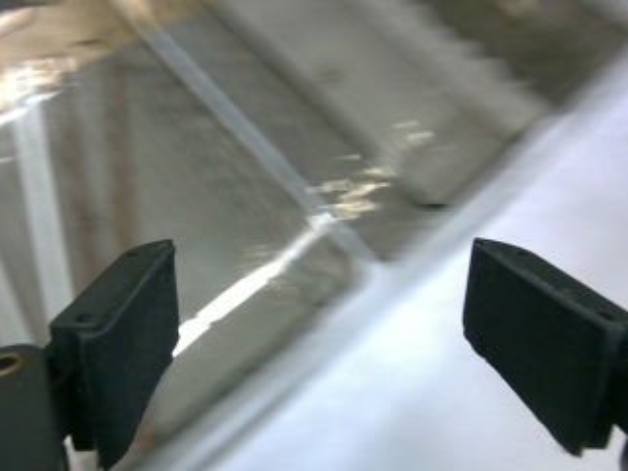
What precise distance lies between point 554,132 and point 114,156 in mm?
316

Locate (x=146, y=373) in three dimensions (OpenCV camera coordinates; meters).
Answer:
(-0.032, 0.026, 0.079)

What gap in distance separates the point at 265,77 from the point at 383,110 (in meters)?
0.088

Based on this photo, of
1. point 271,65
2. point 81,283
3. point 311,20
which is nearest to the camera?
point 81,283

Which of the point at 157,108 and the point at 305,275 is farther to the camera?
the point at 157,108

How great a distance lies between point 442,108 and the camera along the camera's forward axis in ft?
1.050

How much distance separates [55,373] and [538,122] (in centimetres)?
35.8

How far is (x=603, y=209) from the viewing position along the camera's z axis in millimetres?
310

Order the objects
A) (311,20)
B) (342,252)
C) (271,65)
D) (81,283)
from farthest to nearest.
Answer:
1. (311,20)
2. (271,65)
3. (342,252)
4. (81,283)

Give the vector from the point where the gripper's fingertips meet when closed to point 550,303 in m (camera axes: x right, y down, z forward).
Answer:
(0.038, 0.004, -0.038)

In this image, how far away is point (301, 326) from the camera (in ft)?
0.785

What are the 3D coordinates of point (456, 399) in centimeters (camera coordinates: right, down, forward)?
(7.8, 9.0, 23.9)

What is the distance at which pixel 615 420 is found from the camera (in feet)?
0.228

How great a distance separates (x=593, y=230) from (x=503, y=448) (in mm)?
163

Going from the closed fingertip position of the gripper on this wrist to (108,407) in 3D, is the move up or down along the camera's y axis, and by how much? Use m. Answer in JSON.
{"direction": "down", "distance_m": 0.020}

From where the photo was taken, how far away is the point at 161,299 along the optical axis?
8.6 centimetres

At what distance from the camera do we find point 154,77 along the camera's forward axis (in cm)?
28.7

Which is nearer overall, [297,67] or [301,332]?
[301,332]

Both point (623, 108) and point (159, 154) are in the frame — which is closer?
point (159, 154)

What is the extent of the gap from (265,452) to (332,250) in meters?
0.117

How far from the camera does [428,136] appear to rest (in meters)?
0.307

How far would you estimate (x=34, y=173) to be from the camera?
0.806ft

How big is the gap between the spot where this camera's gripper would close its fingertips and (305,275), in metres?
0.139

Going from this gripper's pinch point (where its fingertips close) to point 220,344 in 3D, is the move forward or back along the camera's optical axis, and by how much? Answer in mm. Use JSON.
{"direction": "forward", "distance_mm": 113}

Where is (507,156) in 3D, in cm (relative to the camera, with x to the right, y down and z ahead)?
(13.8, -5.7, 31.4)

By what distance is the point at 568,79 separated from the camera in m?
0.357

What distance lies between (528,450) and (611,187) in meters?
0.199
